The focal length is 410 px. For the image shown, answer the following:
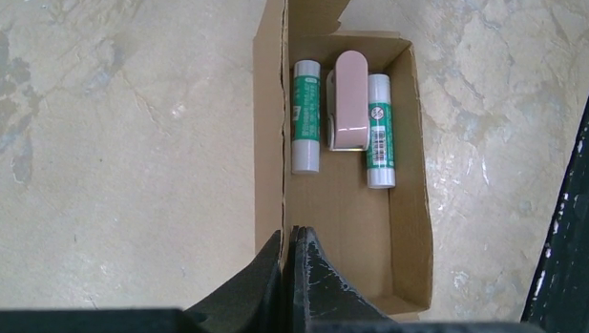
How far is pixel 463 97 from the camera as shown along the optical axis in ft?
1.040

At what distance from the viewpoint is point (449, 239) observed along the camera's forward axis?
298 mm

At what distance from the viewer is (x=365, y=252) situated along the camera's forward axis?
11.37 inches

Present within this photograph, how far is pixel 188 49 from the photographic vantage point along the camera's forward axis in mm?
315

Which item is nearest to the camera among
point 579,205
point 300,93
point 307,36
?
point 307,36

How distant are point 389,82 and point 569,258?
0.190 metres

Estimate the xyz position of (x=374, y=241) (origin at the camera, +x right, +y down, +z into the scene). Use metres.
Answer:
(0.058, 0.054, 0.292)

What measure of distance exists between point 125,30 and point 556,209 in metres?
0.357

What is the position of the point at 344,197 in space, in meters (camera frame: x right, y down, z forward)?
(0.036, 0.023, 0.293)

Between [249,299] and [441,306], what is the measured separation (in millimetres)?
244

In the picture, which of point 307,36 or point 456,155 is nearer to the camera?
point 307,36

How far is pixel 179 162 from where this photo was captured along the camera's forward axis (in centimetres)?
30.0

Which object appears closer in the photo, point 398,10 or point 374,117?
point 374,117

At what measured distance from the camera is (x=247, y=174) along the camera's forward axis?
0.300 m

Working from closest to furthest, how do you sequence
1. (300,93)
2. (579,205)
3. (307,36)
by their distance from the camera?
(307,36) → (300,93) → (579,205)

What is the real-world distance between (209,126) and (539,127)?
259 millimetres

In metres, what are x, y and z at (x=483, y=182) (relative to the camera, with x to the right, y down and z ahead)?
(0.145, 0.012, 0.306)

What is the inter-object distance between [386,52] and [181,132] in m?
0.157

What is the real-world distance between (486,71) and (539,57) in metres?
0.050

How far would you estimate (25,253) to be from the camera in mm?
285

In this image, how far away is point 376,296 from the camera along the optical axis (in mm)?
286

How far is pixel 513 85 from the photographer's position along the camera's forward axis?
1.053 ft
